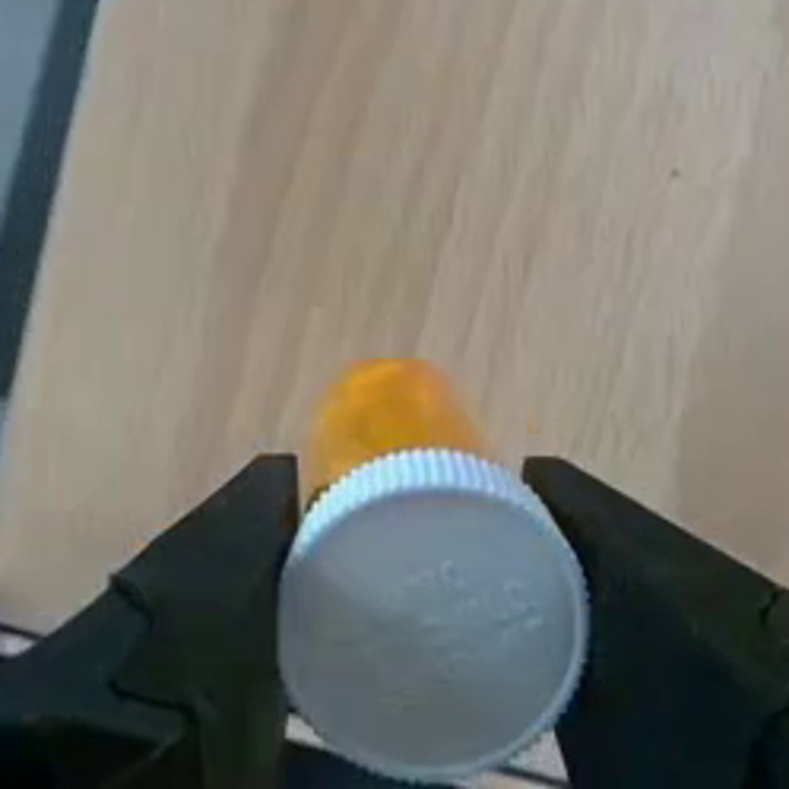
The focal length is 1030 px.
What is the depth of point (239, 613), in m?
0.07
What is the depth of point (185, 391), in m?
0.18
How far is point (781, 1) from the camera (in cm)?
16.5
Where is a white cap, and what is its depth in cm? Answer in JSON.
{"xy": [435, 587], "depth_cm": 8.2}
